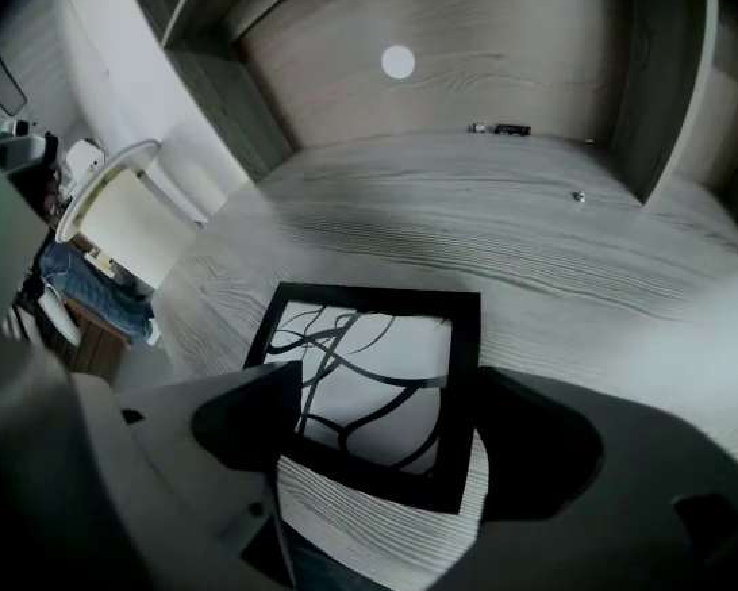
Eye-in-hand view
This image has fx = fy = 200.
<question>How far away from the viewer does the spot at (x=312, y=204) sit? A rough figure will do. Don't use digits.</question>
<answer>Nine inches.</answer>
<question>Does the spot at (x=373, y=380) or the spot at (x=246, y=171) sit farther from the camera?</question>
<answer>The spot at (x=246, y=171).</answer>
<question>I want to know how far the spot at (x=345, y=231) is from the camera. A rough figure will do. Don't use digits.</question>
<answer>Seven inches.</answer>
